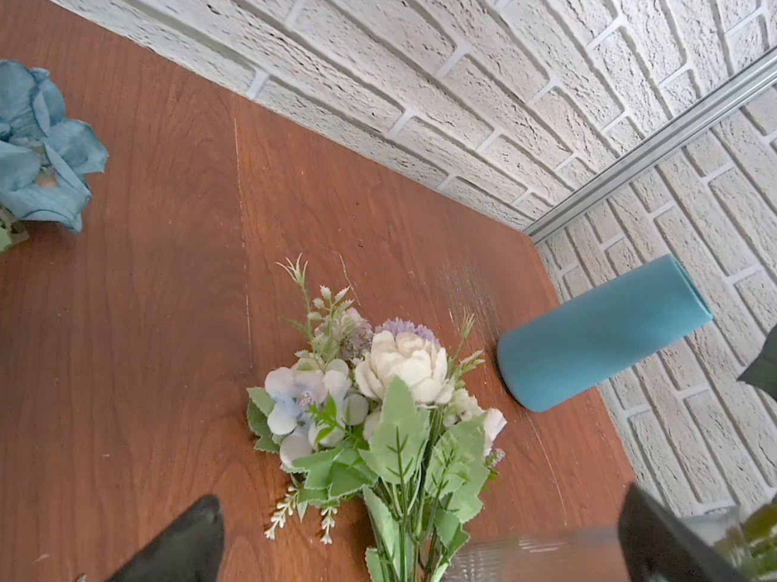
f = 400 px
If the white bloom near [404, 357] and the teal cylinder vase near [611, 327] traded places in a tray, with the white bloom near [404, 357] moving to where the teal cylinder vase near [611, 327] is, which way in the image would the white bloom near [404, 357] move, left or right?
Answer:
right
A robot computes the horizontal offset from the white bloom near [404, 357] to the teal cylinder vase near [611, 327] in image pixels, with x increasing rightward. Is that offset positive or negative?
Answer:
positive
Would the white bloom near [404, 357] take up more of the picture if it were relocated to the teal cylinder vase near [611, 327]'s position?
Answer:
no
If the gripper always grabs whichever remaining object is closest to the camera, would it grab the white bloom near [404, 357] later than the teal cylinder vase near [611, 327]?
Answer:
no
